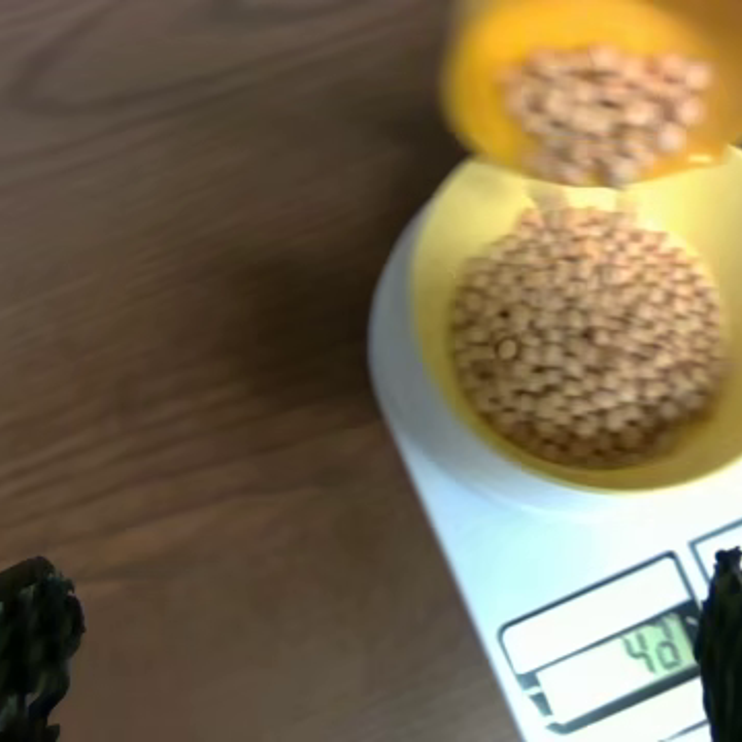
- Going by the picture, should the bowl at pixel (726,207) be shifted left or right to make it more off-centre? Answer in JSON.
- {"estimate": "right"}
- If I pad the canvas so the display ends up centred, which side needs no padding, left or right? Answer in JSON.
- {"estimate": "left"}
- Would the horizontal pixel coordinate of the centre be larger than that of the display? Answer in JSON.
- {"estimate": "no"}
